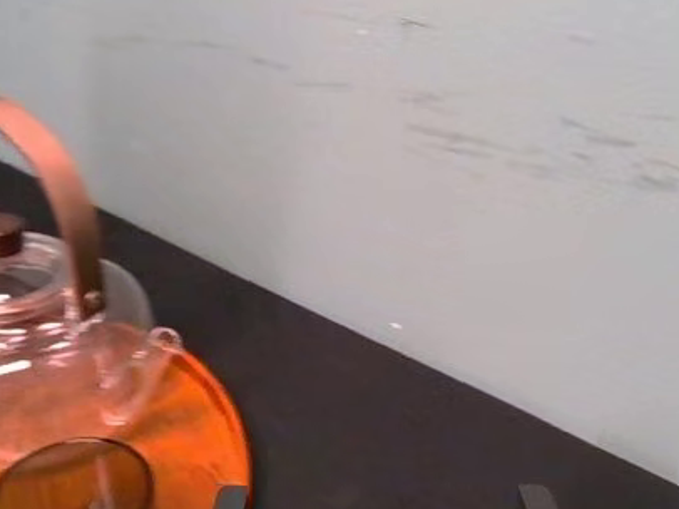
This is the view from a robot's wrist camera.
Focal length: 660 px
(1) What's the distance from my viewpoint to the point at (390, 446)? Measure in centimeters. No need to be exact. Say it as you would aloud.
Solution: thirty-nine centimetres
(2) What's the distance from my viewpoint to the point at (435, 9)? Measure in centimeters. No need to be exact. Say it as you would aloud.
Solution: thirty-eight centimetres
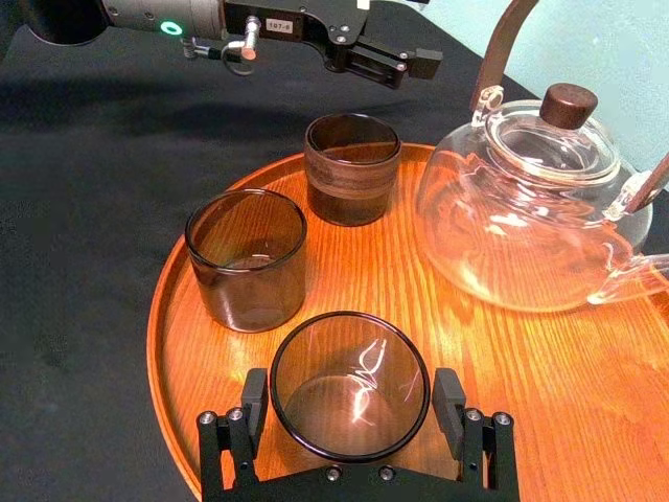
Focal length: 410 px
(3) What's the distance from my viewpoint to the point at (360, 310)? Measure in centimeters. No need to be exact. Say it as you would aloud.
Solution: twenty-six centimetres
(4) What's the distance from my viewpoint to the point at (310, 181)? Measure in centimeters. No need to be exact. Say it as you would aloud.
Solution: thirty-one centimetres
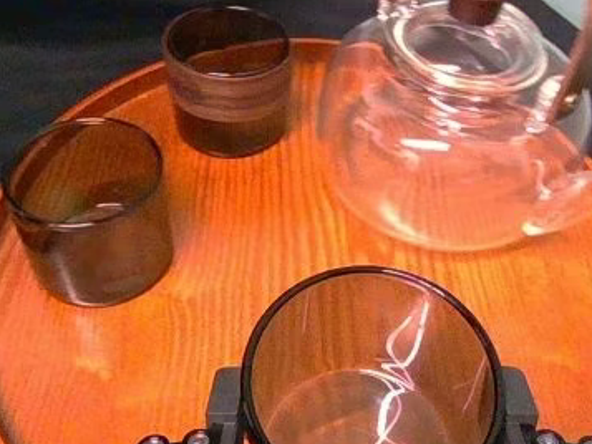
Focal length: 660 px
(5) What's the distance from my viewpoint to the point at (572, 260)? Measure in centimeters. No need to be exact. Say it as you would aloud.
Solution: thirty-three centimetres
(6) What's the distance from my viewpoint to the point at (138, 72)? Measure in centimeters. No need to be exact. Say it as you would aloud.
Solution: forty centimetres
